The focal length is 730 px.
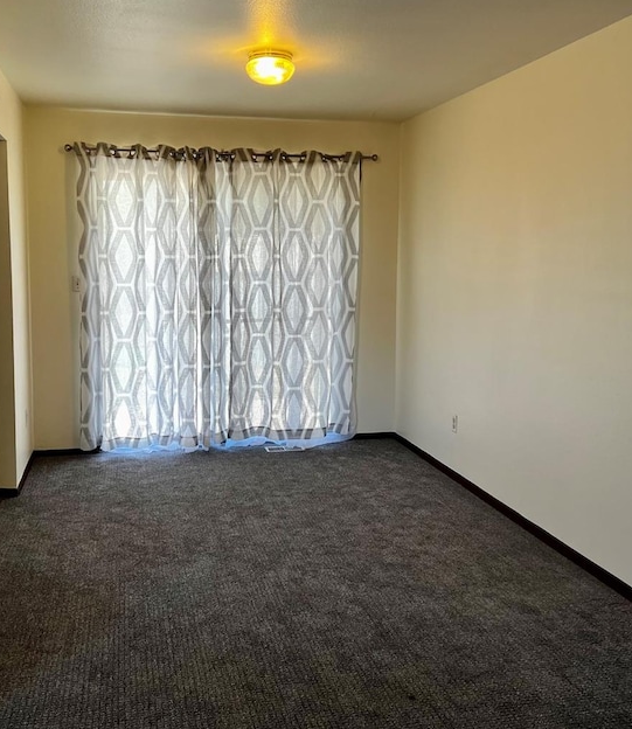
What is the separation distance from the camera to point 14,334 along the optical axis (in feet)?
13.9

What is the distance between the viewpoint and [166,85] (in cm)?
423

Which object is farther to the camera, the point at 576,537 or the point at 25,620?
the point at 576,537

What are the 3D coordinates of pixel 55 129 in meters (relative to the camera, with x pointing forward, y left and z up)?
(4.93, 1.77, 1.60)

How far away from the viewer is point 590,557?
3.30m

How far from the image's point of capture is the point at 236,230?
5.25m

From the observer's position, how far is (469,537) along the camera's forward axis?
12.1ft

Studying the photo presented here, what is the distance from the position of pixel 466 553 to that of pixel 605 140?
1959 millimetres

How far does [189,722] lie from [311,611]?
0.82 meters

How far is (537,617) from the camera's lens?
2.86 m

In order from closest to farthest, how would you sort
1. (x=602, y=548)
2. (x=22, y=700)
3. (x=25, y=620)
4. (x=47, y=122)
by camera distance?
(x=22, y=700) < (x=25, y=620) < (x=602, y=548) < (x=47, y=122)

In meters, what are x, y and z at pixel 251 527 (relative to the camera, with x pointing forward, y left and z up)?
(3.77, 0.34, -0.85)

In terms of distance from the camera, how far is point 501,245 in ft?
13.4

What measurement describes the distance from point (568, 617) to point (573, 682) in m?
0.49

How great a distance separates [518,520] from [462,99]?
99.6 inches

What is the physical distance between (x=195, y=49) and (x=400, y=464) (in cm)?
291

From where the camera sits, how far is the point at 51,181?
4961 millimetres

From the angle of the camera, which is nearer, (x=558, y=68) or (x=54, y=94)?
(x=558, y=68)

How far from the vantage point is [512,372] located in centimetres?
396

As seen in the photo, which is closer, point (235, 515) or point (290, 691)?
point (290, 691)

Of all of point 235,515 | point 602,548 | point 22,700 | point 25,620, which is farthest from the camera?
point 235,515

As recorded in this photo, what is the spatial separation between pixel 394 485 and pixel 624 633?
1.94 meters

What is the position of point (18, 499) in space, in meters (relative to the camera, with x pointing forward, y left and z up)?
(4.15, 1.72, -0.78)
